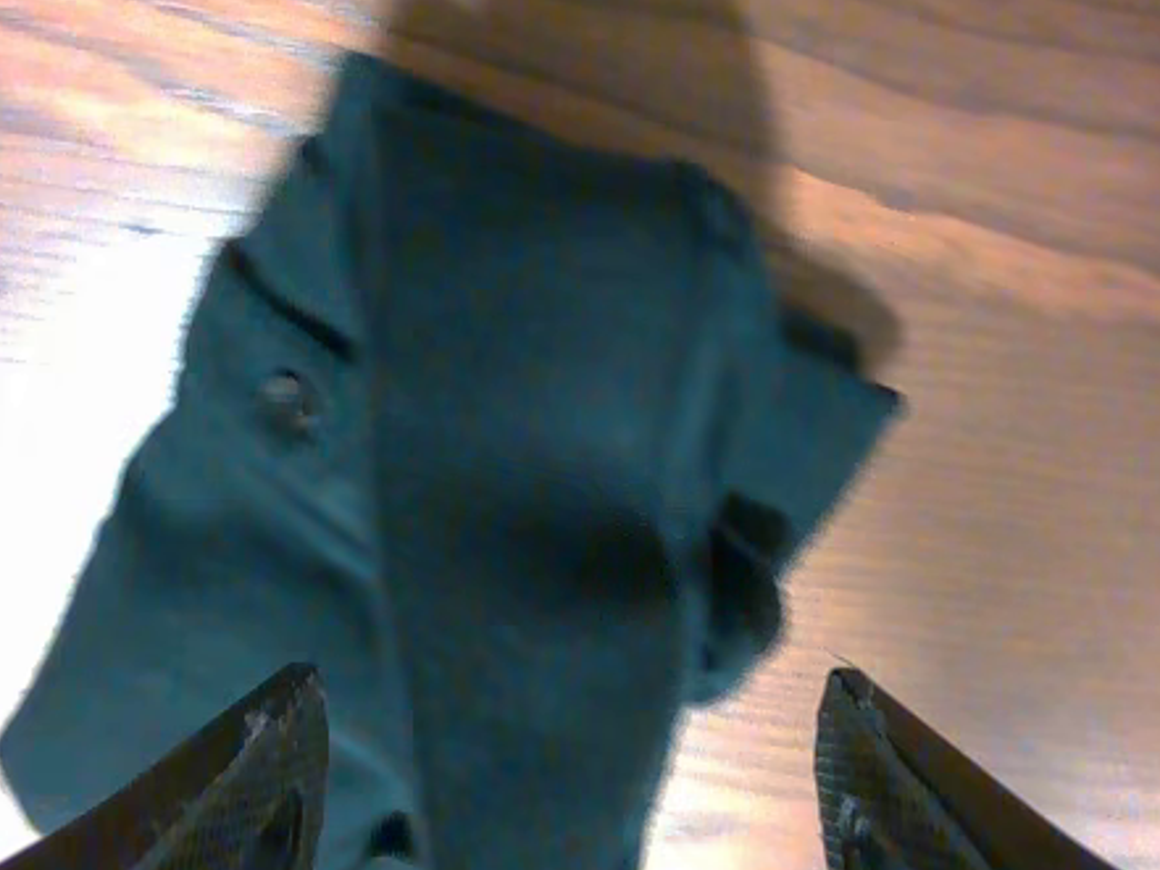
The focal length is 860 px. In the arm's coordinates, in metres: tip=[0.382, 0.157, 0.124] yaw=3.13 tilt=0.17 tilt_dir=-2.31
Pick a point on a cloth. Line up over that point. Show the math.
Cloth: pixel (503, 453)
Where the gripper would land: (533, 499)
Gap right in the image ≈ -0.005 m
Gap up in the image ≈ 0.009 m
Image right, in the arm's axes = (cos(yaw), sin(yaw)) = (cos(3.13), sin(3.13)) = (-1.000, 0.012)
Image up, in the arm's axes = (-sin(yaw), cos(yaw)) = (-0.012, -1.000)
Move = gap right × image right + gap up × image up = -0.005 × (-1.000, 0.012) + 0.009 × (-0.012, -1.000) = (0.005, -0.009) m
New position = tip + move = (0.382, 0.157) + (0.005, -0.009) = (0.387, 0.148) m
Length of the move = √(0.005² + (-0.009)²) = 0.010 m
Lined up already (within 0.02 m)? 0.010 < 0.02, so yes
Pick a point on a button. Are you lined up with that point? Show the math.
Button: pixel (293, 400)
Where the gripper would land: (533, 499)
Gap right in the image ≈ -0.046 m
Gap up in the image ≈ 0.015 m
Image right, in the arm's axes = (cos(yaw), sin(yaw)) = (cos(3.13), sin(3.13)) = (-1.000, 0.012)
Image up, in the arm's axes = (-sin(yaw), cos(yaw)) = (-0.012, -1.000)
Move = gap right × image right + gap up × image up = -0.046 × (-1.000, 0.012) + 0.015 × (-0.012, -1.000) = (0.046, -0.016) m
New position = tip + move = (0.382, 0.157) + (0.046, -0.016) = (0.428, 0.141) m
Length of the move = √(0.046² + (-0.016)²) = 0.049 m
Lined up (within 0.02 m)? 0.049 ≥ 0.02, so no
